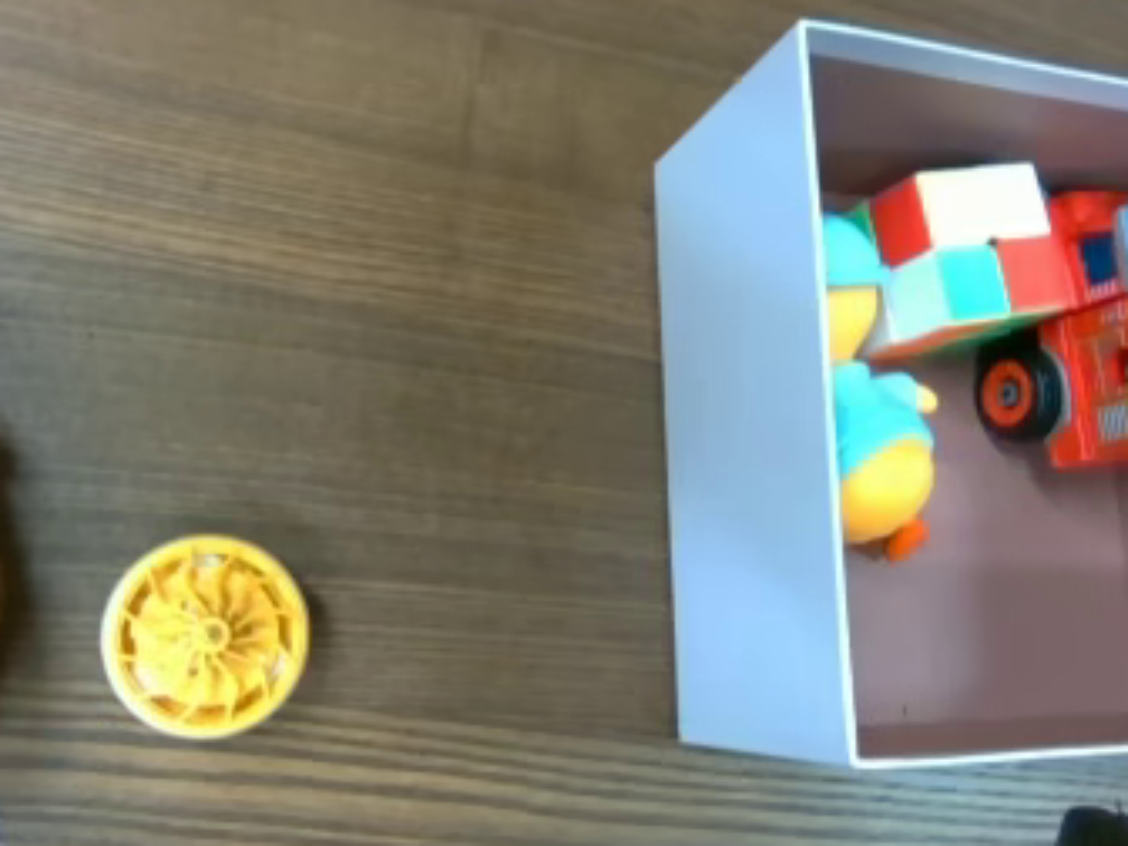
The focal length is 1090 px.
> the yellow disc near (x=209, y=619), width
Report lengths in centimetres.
Close to 5.0 centimetres.
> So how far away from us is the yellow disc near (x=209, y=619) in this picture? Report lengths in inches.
Approximately 10.8 inches.
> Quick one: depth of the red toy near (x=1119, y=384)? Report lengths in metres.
Around 0.341 metres.
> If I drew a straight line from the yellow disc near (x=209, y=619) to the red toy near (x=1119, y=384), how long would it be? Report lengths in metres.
About 0.282 metres, straight-line.
